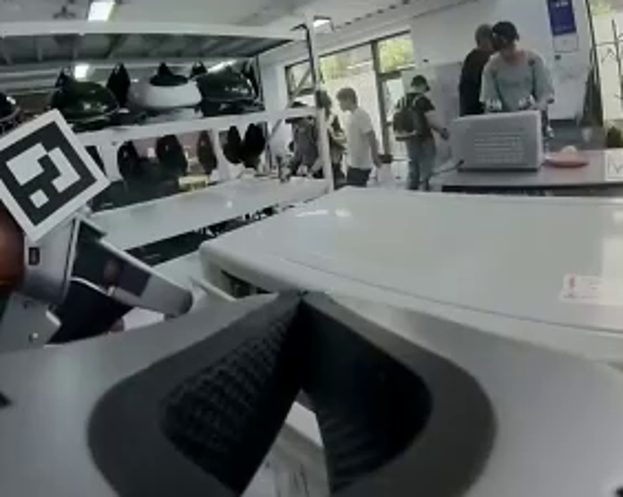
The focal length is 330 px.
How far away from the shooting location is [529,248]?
0.246m

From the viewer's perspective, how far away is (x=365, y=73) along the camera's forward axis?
5255 millimetres

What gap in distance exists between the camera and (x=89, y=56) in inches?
53.08

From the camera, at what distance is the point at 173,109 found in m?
1.286

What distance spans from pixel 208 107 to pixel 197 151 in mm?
645

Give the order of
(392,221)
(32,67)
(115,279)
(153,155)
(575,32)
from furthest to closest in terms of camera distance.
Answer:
(575,32) > (153,155) > (32,67) > (392,221) > (115,279)

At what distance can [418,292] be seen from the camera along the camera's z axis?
0.225m

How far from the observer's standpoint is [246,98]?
146.2cm

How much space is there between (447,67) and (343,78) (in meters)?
2.241

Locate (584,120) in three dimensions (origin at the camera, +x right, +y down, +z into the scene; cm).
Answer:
(330.0, -126.8, 313.9)

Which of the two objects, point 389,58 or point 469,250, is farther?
point 389,58

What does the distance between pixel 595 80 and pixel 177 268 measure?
4630 millimetres

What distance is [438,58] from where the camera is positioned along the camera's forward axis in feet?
13.457

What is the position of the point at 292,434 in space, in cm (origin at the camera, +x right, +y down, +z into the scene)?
(-2.1, 22.6, 40.9)

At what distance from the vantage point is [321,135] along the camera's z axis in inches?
70.89

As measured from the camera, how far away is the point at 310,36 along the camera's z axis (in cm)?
158.0

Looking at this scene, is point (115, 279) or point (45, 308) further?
point (115, 279)

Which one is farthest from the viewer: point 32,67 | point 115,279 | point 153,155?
point 153,155

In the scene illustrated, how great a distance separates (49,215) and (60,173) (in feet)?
0.092

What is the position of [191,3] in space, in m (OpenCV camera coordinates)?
(-1.452, -2.760, 3.001)

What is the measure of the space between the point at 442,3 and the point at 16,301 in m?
5.289

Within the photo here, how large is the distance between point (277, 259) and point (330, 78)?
6339 mm

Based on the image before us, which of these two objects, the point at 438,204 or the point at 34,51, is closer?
the point at 438,204
